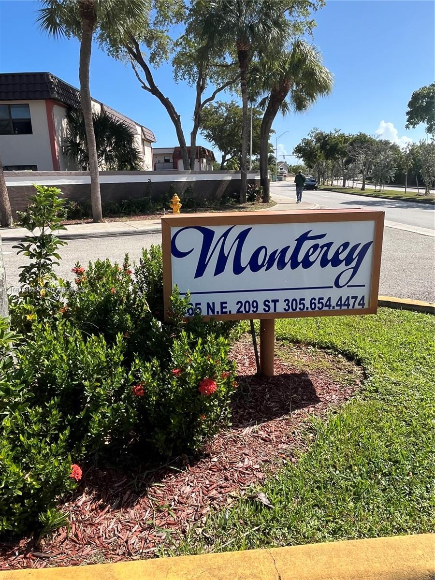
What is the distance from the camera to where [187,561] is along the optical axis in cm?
173

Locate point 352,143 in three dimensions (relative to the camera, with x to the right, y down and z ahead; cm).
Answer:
(1834, -1992, 5541)

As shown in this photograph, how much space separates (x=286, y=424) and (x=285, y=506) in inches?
30.3

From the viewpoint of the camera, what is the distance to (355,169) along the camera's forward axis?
49812 millimetres

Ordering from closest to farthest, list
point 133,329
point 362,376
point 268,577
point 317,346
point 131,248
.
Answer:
point 268,577
point 133,329
point 362,376
point 317,346
point 131,248

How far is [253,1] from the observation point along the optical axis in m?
16.9

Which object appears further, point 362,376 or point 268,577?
point 362,376

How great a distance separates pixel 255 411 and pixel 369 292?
127cm

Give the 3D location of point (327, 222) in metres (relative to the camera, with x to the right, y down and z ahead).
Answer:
(0.79, -0.49, 2.94)

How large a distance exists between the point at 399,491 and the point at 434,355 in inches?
78.2

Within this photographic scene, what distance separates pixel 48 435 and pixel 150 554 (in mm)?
731

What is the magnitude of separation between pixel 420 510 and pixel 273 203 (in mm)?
20909

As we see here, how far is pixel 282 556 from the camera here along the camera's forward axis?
69.0 inches

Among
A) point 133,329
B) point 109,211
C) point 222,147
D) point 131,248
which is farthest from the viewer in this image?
point 222,147

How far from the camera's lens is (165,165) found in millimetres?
51750

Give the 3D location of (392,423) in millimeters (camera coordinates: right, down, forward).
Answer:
(1201, 919, 2797)

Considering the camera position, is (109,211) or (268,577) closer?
(268,577)

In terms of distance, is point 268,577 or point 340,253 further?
point 340,253

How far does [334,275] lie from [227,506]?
5.82ft

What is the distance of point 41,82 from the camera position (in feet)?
59.5

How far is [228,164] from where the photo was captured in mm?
57844

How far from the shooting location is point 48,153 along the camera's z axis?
63.2 ft

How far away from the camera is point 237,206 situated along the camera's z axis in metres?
19.7
